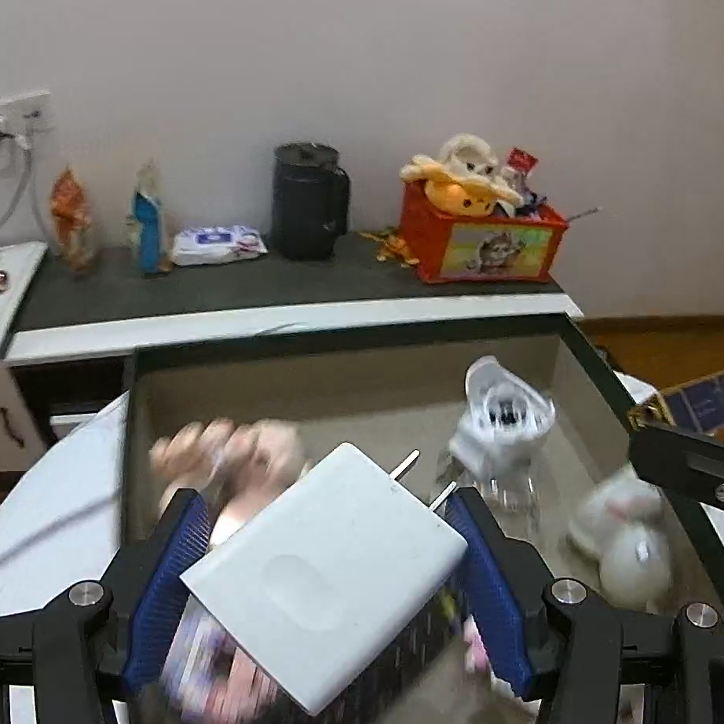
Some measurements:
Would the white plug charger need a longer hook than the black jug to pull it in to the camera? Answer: no
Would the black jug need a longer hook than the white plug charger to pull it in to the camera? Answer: yes
